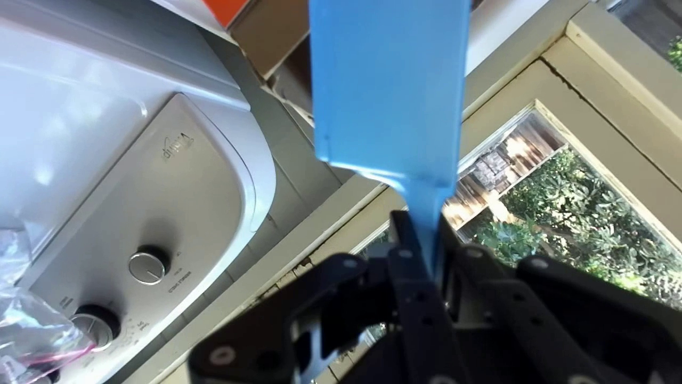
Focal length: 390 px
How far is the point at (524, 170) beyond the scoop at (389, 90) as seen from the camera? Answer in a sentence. The depth of the point at (524, 170) exceeds that of the scoop at (389, 90) by 20.3 inches.
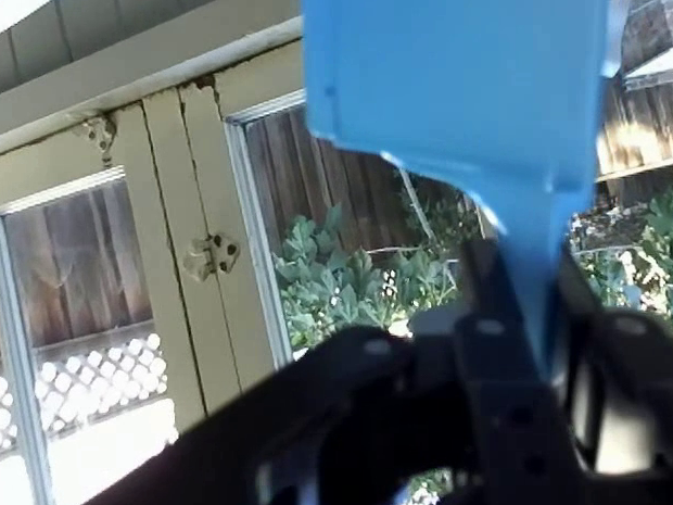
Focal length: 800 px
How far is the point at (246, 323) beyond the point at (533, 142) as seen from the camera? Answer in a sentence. The depth of the point at (246, 323) exceeds that of the point at (533, 142) by 26.2 inches.
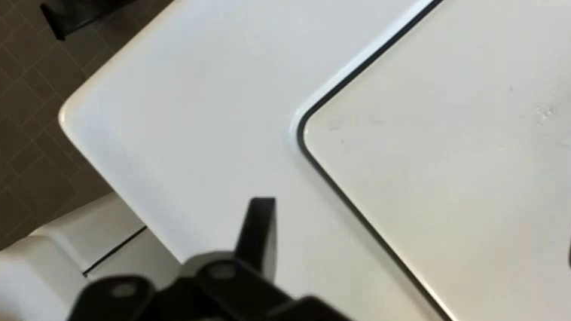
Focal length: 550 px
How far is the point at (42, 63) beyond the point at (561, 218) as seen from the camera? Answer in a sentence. The depth of the point at (42, 63) exceeds that of the point at (561, 218) by 39.0 inches.
